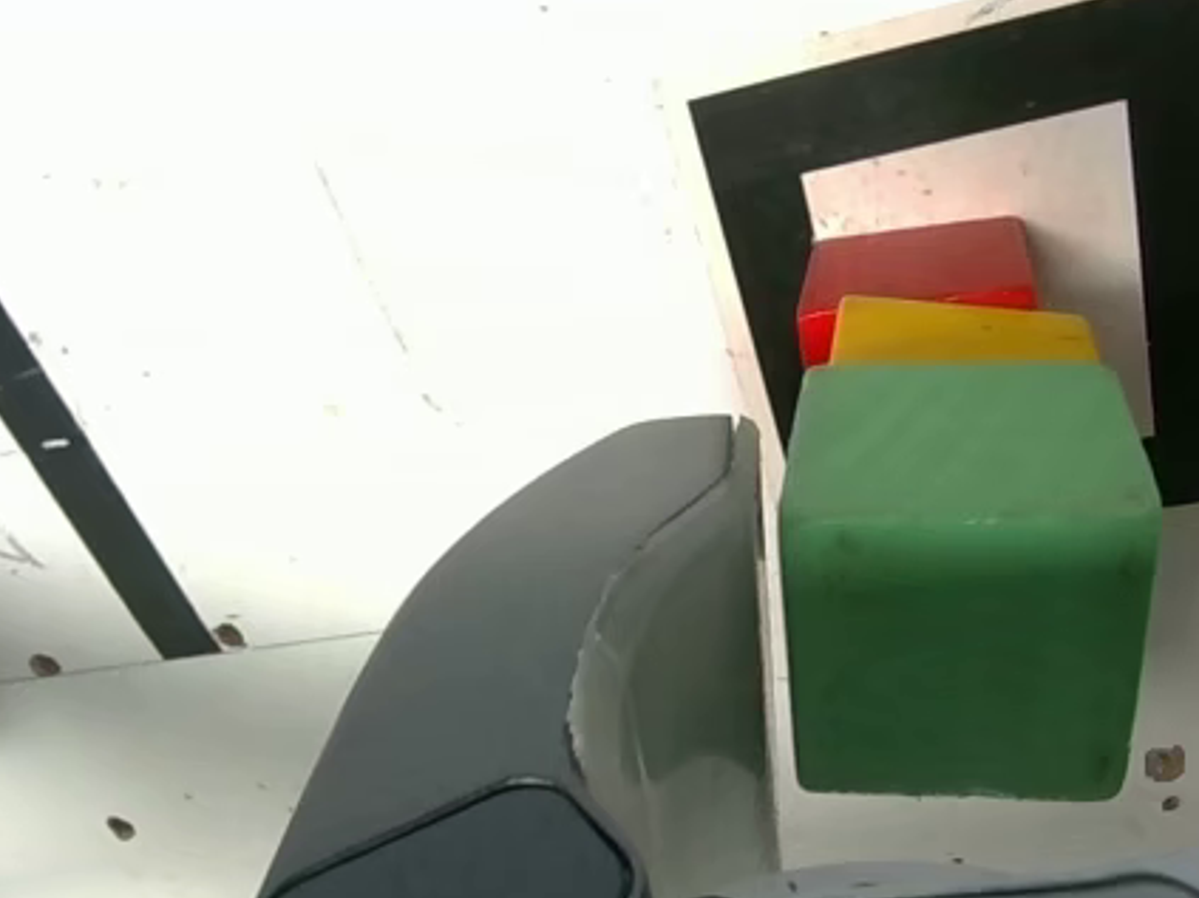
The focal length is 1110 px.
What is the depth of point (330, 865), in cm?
7.0
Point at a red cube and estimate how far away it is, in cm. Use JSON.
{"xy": [953, 262], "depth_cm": 19.8}
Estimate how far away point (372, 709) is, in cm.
8.1
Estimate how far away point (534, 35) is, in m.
0.208
